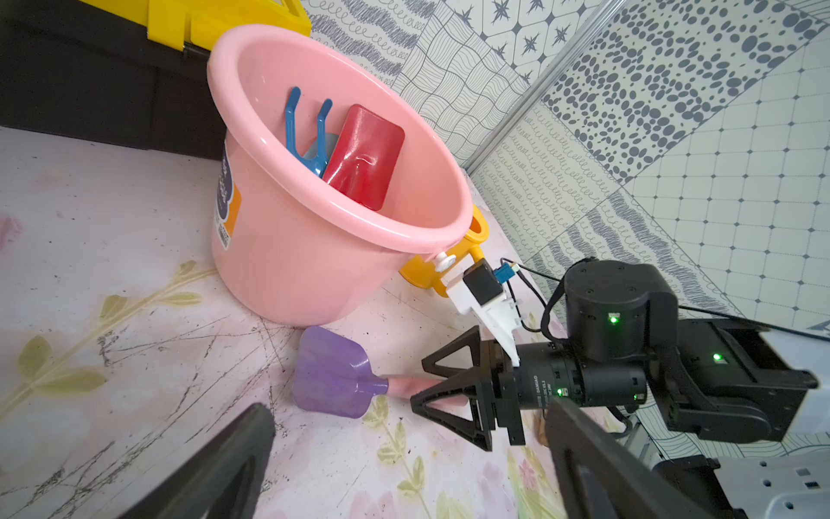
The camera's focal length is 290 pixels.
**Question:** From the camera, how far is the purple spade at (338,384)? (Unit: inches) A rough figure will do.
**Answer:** About 10 in from the camera.

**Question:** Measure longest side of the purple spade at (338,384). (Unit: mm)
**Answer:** I'd say 92 mm.

